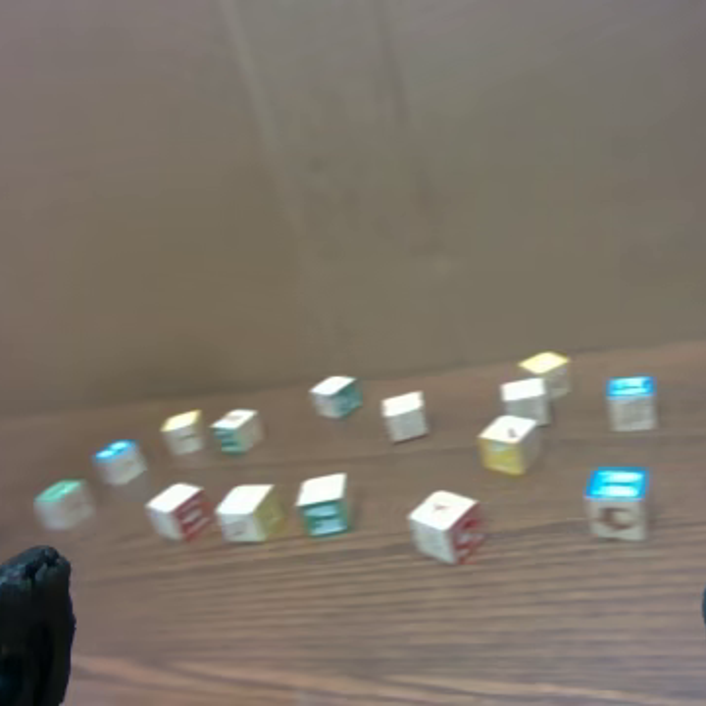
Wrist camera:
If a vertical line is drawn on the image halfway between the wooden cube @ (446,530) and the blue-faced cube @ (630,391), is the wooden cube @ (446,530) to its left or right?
left

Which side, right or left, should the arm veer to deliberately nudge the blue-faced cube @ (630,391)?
right

